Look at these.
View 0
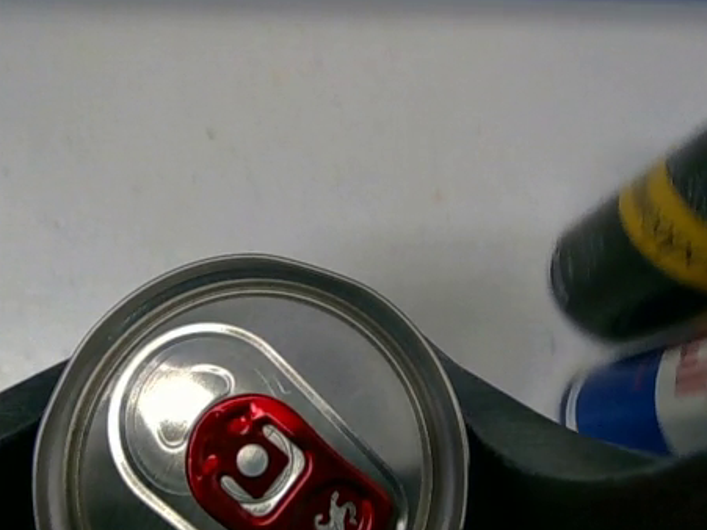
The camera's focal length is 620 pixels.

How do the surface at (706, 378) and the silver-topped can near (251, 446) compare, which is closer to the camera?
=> silver-topped can near (251, 446)
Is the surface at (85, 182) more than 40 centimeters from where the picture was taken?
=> No
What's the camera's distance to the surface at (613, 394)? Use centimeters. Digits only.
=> 21.1
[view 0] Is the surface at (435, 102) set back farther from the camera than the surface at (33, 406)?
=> Yes
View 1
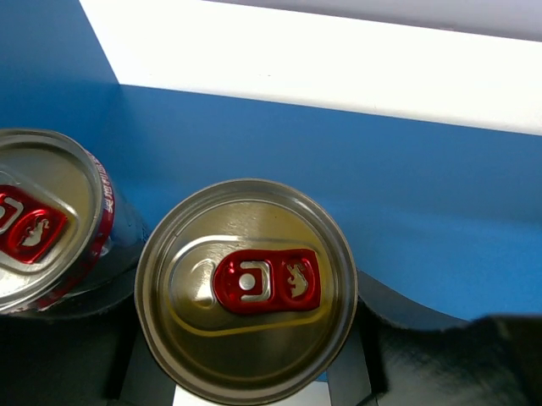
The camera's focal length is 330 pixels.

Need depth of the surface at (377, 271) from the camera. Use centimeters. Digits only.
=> 22.0
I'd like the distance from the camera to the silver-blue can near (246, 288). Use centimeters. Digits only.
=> 7.8
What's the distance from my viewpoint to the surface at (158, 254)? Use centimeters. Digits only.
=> 8.0
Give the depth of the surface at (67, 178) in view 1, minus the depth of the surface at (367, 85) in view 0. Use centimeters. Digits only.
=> -19.5
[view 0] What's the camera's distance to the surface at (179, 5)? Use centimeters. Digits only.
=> 28.7
